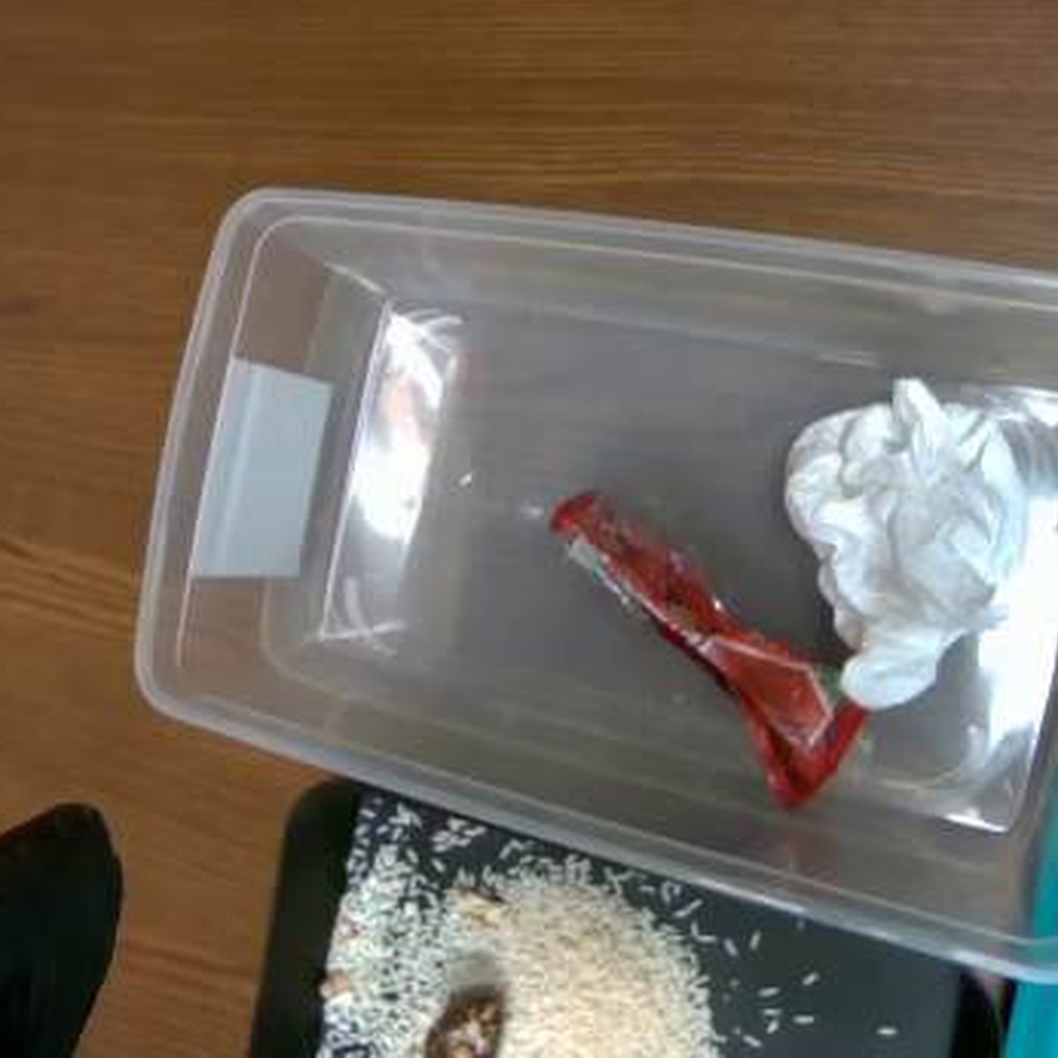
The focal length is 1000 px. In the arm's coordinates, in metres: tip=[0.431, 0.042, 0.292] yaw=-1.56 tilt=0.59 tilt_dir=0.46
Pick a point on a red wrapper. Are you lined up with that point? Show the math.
Red wrapper: at (799, 720)
Spot straight below the gripper: (800, 659)
Offset right in the image ≈ 0.000 m
Offset up in the image ≈ -0.022 m
Image right, in the arm's axes = (cos(yaw), sin(yaw)) = (cos(-1.56), sin(-1.56)) = (0.011, -1.000)
Image up, in the arm's axes = (-sin(yaw), cos(yaw)) = (1.000, 0.011)
Move = offset right × image right + offset up × image up = 0.000 × (0.011, -1.000) + (-0.022) × (1.000, 0.011) = (-0.022, 0.000) m
Goal = tip + move = (0.431, 0.042) + (-0.022, 0.000) = (0.409, 0.042) m
Distance to move = √((-0.022)² + 0.000²) = 0.022 m
Lined up (within 0.02 m)? 0.022 ≥ 0.02, so no
